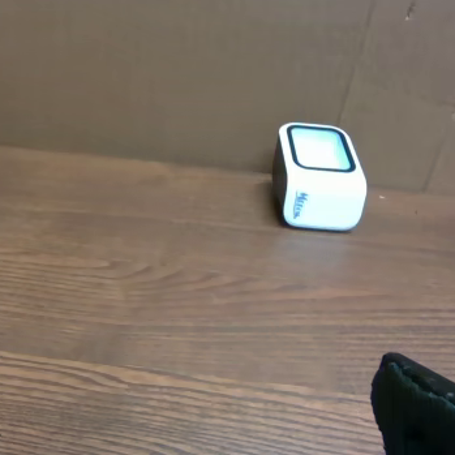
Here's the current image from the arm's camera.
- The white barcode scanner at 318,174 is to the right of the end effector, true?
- yep
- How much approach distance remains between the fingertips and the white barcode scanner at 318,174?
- 0.372 m
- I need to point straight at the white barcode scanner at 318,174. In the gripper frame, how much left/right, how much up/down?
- right by 0.162 m, down by 0.086 m
